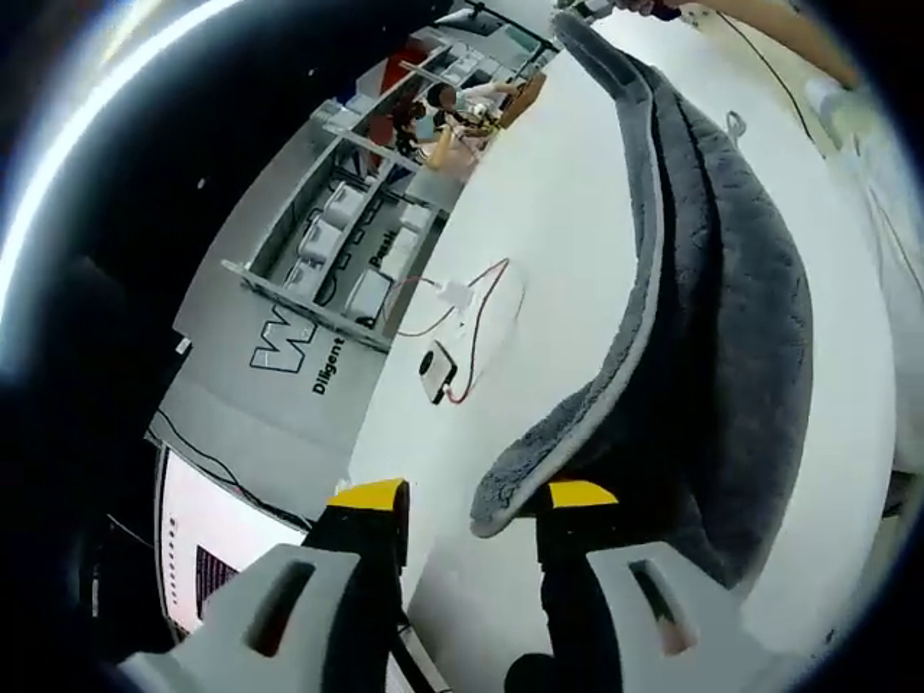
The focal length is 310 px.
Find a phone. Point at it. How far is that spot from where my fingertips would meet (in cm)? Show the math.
Where the fingertips would meet: pixel (461, 462), depth ≈ 12.4 cm
Phone: pixel (438, 368), depth ≈ 55.3 cm
Forward = object depth - fingertip depth = 55.3 - 12.4 = 42.9 cm
Right of the fingertips ≈ -5.0 cm
Down from the fingertips ≈ -0.7 cm
Distance = sqrt(forward^2 + right^2 + down^2) = sqrt(42.9^2 + (-5.0)^2 + (-0.7)^2) = 43.2 cm
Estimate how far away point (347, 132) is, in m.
2.035
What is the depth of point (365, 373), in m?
2.618
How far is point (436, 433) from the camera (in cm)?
46.8
